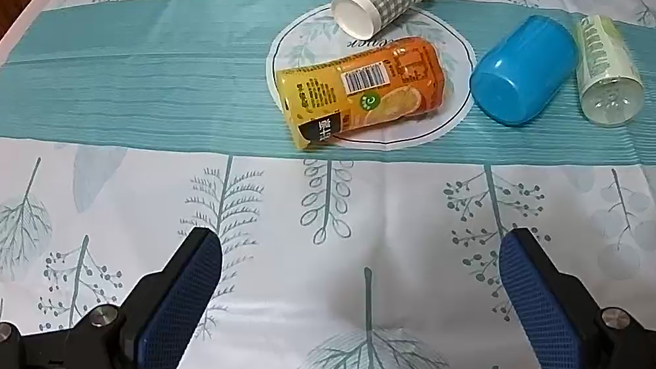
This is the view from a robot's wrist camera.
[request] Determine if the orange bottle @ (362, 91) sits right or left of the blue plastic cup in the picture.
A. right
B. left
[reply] B
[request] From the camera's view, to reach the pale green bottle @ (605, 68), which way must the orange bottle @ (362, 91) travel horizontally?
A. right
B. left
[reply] A
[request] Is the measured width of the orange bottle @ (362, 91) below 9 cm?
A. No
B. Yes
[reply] B
